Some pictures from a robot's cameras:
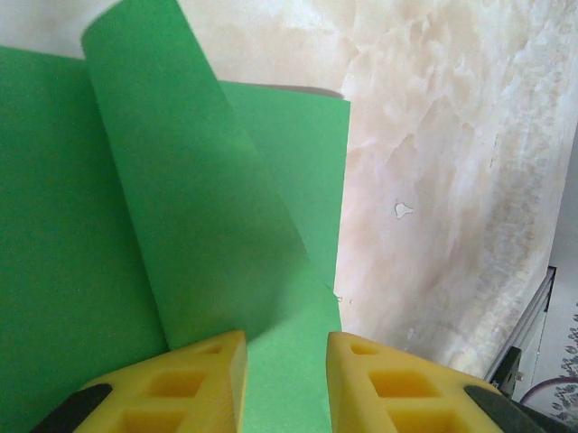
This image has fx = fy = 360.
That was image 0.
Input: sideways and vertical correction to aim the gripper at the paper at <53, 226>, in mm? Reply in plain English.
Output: 39 mm to the left and 45 mm up, then it's aligned.
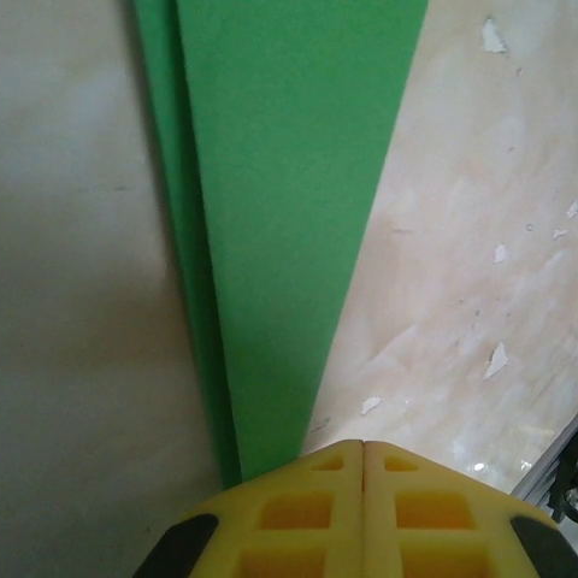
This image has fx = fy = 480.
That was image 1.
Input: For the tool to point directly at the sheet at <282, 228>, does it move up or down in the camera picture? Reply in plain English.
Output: Up, toward the sheet at <282, 228>.
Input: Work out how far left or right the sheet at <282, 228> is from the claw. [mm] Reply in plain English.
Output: It's 12 mm to the left.
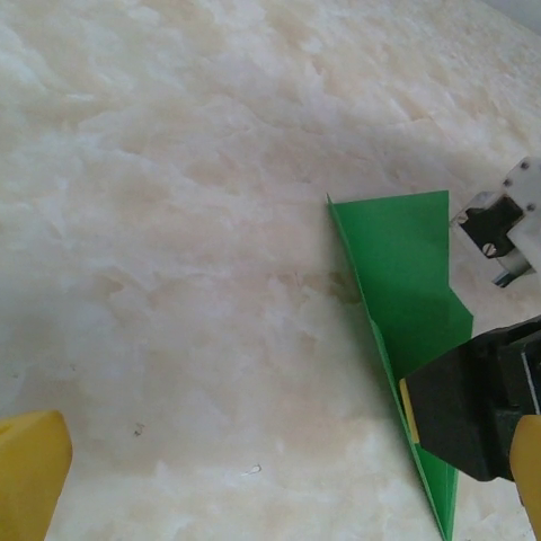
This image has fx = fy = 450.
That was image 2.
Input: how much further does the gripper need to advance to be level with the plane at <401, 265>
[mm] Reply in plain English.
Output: Approximately 168 mm.
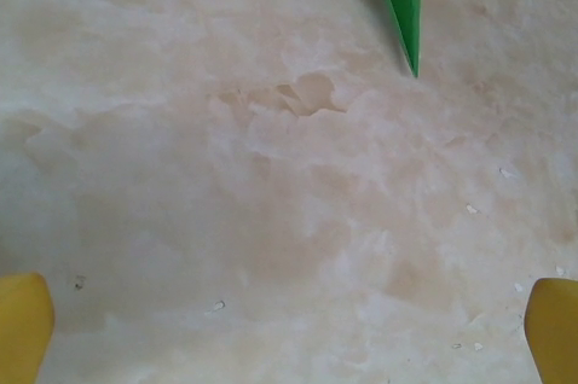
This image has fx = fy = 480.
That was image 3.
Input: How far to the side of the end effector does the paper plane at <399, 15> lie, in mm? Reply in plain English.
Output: Looks like 75 mm to the right.
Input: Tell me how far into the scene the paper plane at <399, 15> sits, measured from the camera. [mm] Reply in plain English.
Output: Its depth is about 323 mm.
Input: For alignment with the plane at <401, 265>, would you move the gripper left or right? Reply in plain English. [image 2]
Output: Right, that's it.
